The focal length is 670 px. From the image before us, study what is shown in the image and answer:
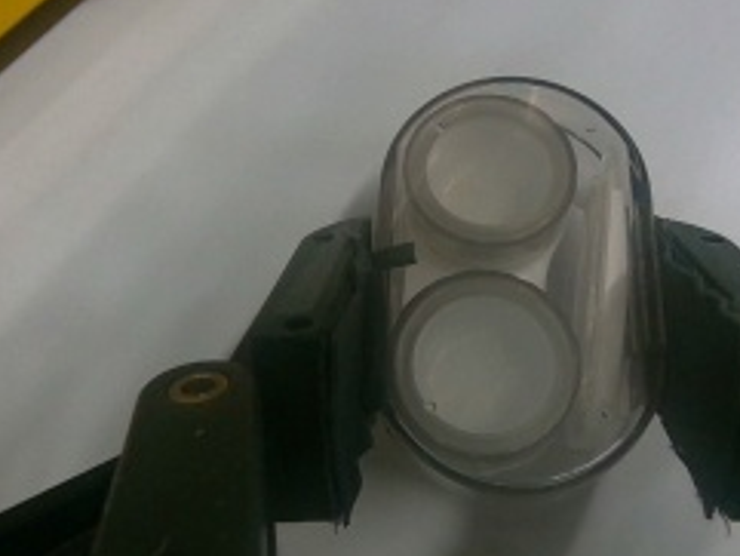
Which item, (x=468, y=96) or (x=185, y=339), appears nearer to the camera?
(x=468, y=96)

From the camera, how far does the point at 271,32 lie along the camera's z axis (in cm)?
14.7

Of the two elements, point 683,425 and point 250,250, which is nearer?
point 683,425

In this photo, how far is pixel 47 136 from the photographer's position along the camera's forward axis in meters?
0.141

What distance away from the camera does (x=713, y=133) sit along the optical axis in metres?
0.128

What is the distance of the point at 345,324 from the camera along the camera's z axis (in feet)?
0.255

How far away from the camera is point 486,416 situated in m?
0.078

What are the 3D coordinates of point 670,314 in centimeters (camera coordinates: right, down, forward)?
(3.9, 0.5, 8.2)

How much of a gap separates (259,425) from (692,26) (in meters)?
0.130

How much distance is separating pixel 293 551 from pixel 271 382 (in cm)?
4.6

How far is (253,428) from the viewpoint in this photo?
0.214 ft

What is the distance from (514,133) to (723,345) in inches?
1.50

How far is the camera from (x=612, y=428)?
3.21 inches

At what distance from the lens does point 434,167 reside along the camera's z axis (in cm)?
8.8

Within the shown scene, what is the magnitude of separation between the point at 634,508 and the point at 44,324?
106 mm

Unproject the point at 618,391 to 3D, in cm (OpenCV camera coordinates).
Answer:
(3.1, 1.4, 8.2)

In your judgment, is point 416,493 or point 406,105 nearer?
point 416,493

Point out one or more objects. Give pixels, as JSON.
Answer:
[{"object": "small clear oval container", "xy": [511, 302]}]
